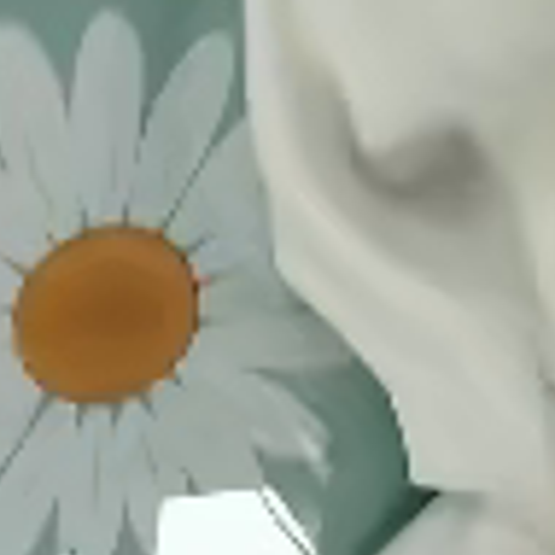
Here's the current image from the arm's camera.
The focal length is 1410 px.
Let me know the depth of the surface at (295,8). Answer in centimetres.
27.1 cm

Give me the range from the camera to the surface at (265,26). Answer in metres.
0.269 m

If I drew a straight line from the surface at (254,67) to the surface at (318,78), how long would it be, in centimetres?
1.3 cm

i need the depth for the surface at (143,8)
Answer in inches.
10.3 in

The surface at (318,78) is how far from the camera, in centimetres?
27.8 cm

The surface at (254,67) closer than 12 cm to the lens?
no

